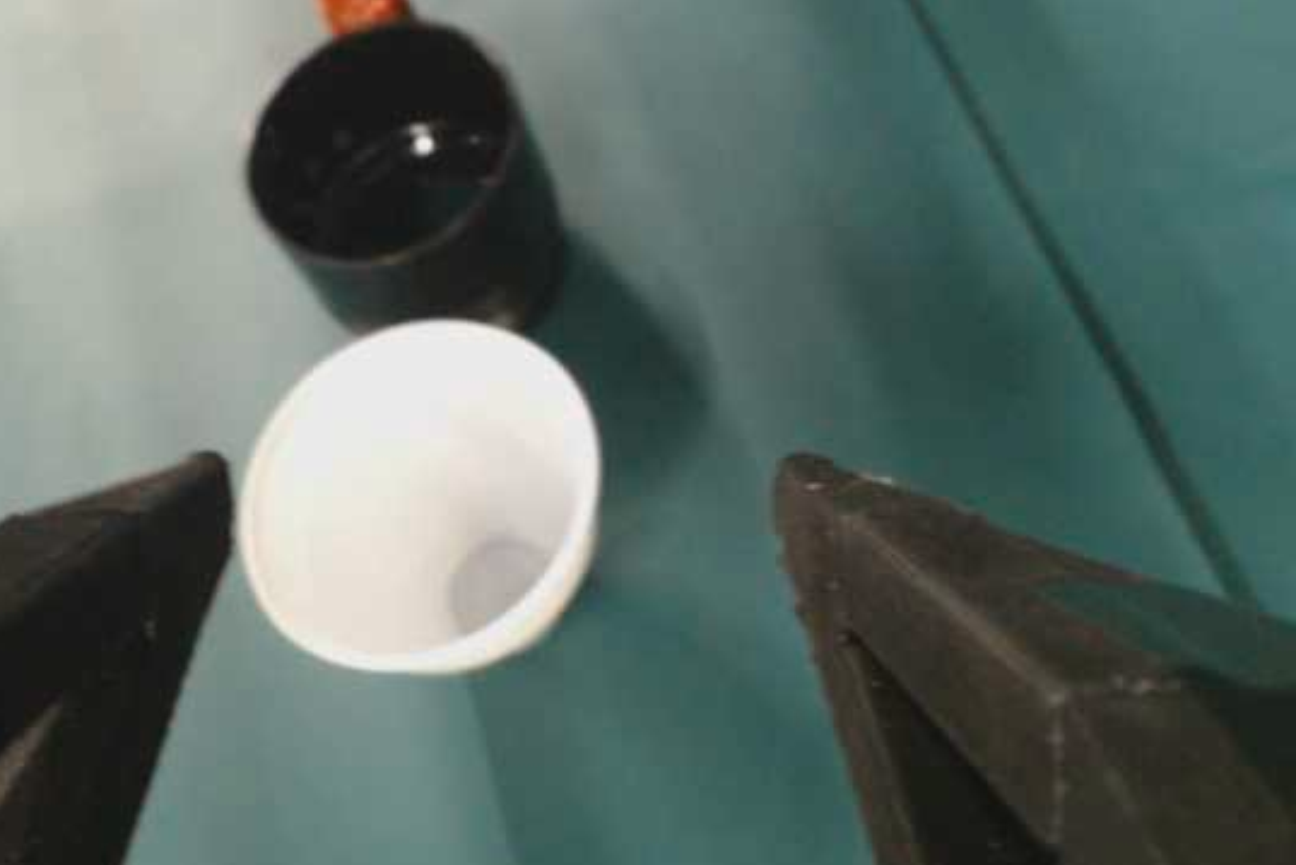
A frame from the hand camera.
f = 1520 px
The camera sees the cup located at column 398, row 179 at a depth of 0.428 m.
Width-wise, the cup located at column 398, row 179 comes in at 0.072 m.
